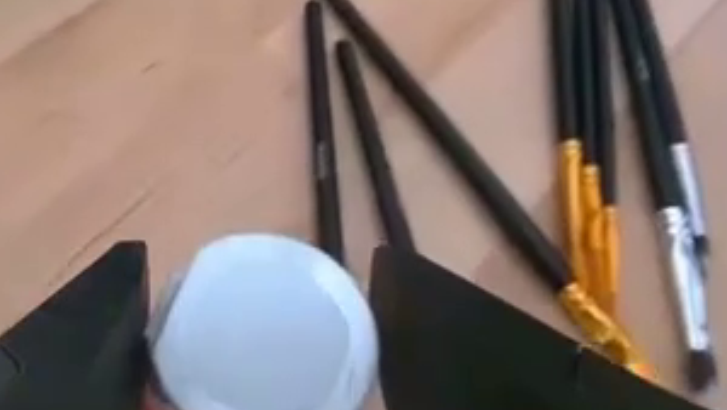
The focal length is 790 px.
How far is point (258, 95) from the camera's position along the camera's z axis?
227 mm

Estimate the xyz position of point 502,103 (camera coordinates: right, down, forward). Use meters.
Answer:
(0.039, -0.030, 0.245)

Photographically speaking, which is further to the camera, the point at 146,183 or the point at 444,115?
the point at 444,115

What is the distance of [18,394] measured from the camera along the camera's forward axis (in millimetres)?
61

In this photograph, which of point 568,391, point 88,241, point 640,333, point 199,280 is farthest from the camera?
point 640,333

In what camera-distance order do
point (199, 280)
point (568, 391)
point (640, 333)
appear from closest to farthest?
point (568, 391)
point (199, 280)
point (640, 333)

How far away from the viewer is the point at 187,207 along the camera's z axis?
0.204m

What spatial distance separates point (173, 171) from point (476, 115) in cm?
9.1

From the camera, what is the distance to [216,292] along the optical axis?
0.092m

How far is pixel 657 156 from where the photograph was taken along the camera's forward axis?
24.4 centimetres

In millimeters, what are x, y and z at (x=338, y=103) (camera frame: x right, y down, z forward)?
(-8, -30, 233)

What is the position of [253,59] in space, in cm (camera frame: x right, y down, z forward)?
(-3.3, -4.3, 23.3)

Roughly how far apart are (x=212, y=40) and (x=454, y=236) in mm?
91

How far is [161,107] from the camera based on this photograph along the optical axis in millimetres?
217

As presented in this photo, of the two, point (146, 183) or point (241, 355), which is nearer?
point (241, 355)

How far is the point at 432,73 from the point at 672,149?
0.230 feet

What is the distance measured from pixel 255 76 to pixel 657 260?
0.394ft

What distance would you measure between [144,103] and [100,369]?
0.515 ft

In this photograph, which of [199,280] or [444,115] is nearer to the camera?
[199,280]

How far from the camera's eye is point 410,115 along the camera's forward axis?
0.775 feet

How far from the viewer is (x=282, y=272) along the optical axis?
95 mm

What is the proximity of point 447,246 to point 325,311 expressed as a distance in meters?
0.125

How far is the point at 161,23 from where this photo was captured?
9.14 inches
